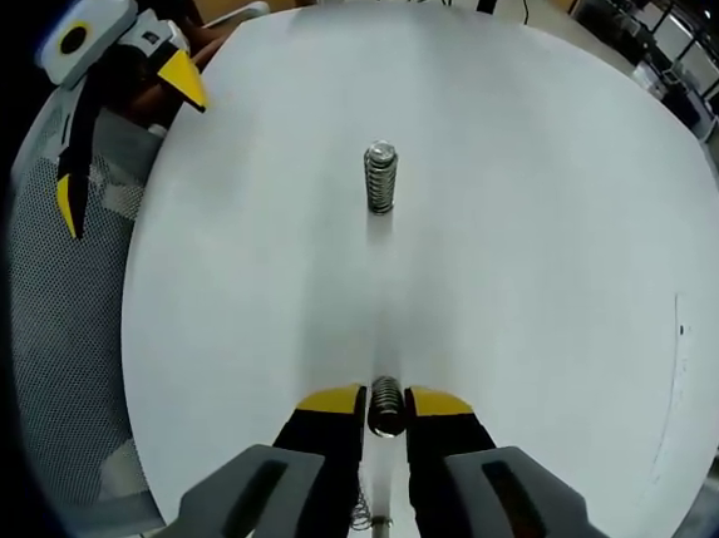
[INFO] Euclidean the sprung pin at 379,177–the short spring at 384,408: 10.6cm.
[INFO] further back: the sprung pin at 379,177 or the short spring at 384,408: The sprung pin.
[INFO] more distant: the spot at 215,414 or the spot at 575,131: The spot at 575,131.
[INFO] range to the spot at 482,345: 14.2cm.
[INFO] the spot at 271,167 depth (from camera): 17.8cm.
